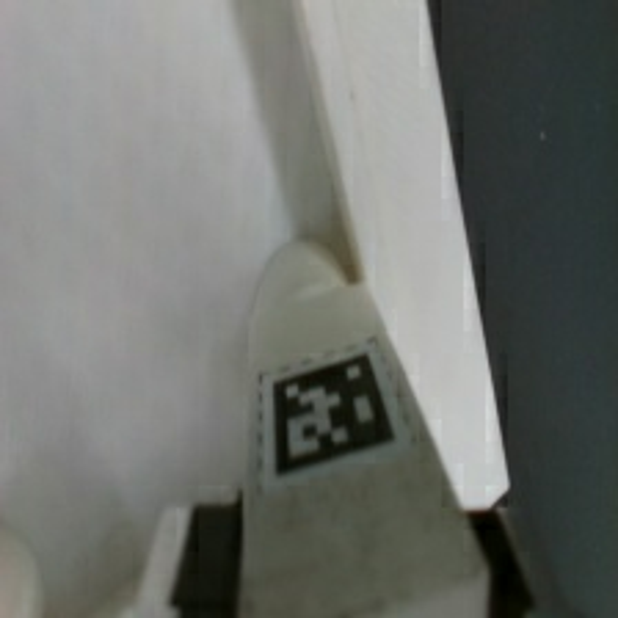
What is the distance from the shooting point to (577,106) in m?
0.147

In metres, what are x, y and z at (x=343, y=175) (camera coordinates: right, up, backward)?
(0.007, 0.018, -0.108)

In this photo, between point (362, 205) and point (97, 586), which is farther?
point (97, 586)

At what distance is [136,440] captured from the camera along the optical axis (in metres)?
0.140

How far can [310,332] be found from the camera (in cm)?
10.0

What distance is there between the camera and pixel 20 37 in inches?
4.52

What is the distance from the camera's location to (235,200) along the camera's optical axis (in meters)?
0.131

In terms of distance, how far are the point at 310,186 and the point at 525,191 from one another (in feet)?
0.248

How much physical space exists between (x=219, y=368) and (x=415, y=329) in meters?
0.062

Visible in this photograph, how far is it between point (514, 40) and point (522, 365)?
0.217ft

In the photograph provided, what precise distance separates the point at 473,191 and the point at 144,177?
10.5cm

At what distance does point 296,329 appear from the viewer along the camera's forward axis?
10.2cm

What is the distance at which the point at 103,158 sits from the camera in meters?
0.123

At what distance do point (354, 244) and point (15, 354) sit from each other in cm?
10.2

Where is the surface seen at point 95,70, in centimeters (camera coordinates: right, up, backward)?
(-5.9, 3.6, -11.9)

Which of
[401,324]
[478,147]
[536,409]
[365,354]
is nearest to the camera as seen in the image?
[365,354]

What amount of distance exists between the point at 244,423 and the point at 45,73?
80 millimetres

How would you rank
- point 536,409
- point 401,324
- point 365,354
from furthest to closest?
1. point 536,409
2. point 401,324
3. point 365,354

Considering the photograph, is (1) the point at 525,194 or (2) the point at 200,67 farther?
(1) the point at 525,194

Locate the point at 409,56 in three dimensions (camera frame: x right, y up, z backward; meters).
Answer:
(0.023, 0.034, -0.106)

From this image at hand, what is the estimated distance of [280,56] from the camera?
0.125 m

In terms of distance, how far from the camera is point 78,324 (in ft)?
0.430

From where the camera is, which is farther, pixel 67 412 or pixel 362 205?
pixel 67 412
